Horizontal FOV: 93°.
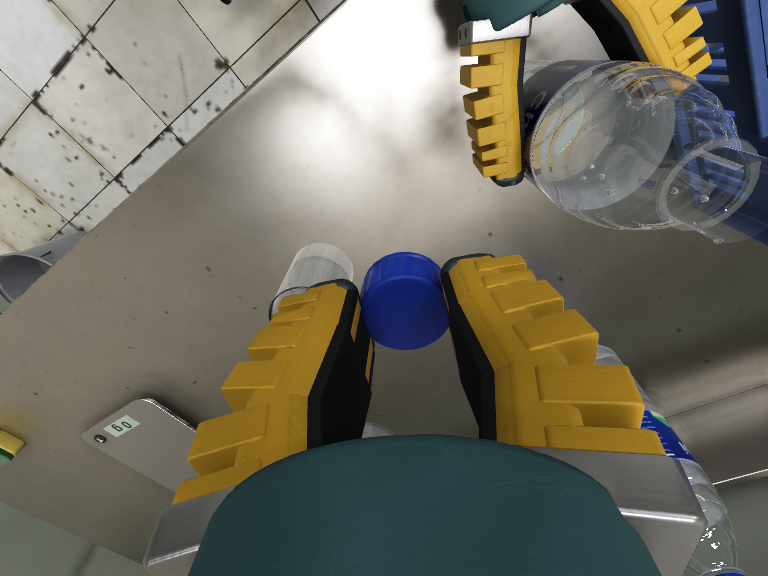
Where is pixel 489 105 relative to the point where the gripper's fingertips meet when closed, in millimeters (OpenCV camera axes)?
(46, -105, 67)

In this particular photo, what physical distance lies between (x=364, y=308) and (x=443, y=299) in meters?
0.026

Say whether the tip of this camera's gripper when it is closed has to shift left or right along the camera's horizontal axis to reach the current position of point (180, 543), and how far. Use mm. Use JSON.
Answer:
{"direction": "left", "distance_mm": 38}

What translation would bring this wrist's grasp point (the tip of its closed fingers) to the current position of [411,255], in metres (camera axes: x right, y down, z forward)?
(0.002, -0.024, 0.009)

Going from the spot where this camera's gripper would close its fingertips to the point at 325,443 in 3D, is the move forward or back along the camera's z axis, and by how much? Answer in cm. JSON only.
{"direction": "back", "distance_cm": 4.5}

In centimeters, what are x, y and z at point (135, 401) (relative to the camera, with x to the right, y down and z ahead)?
(-35.5, 16.2, 51.9)

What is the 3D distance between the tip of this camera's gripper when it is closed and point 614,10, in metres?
0.176

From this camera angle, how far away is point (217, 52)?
42.04 inches

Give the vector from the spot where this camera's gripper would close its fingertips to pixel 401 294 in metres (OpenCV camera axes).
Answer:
(-0.001, -0.010, 0.000)

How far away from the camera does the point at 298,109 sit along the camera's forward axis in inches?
12.90

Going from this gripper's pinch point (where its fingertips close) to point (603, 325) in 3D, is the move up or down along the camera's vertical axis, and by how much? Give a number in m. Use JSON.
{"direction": "down", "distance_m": 0.034}

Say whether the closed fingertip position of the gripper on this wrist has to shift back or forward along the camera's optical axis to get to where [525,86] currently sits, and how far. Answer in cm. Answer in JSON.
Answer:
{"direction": "forward", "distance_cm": 9.6}

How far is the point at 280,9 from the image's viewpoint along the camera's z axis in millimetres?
1010

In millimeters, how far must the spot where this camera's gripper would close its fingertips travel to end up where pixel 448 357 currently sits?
383

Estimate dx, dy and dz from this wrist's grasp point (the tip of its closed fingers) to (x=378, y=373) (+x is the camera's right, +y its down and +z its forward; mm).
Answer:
(-15, 106, 385)

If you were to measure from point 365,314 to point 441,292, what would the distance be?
0.086 ft

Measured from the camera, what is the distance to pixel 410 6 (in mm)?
287

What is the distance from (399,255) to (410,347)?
33mm

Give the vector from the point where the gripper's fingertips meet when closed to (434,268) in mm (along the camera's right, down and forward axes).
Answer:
(10, -19, 7)

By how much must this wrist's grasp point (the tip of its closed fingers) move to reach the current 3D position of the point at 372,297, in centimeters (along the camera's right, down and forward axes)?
(-1.1, -0.9, 0.1)
